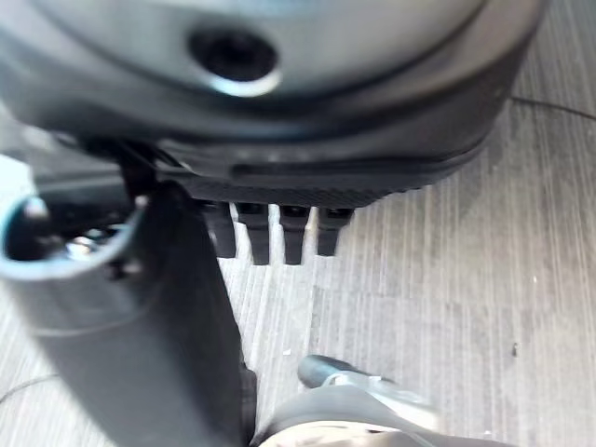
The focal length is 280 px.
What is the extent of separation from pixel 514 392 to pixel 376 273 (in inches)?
13.57

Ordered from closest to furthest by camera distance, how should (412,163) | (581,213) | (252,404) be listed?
1. (412,163)
2. (252,404)
3. (581,213)

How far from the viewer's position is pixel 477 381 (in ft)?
1.878

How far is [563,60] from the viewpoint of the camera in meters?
0.656

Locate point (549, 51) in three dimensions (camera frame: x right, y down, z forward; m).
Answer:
(0.611, -0.438, 0.669)

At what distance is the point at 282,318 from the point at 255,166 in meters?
0.666

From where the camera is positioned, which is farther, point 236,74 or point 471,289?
point 471,289

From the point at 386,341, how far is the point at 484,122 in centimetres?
63.8

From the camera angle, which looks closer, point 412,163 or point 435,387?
point 412,163

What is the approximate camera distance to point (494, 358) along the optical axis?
572mm

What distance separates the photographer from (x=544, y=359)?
1.804 ft

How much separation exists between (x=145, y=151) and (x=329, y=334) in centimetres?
65.7

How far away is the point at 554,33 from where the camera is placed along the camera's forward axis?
0.673 m

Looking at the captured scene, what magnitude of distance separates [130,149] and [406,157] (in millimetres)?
58

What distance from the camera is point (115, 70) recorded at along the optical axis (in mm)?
43

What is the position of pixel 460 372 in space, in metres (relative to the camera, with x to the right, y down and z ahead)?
(0.337, 0.289, 0.582)

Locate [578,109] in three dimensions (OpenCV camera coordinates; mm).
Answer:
(636, -278, 625)

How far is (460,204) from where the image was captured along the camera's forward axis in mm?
647

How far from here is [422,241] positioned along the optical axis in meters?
0.648

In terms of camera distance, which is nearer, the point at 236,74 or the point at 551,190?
the point at 236,74

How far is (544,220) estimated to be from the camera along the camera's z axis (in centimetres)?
59.9

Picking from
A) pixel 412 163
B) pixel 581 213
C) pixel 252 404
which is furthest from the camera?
pixel 581 213

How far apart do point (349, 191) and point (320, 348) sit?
0.638 metres
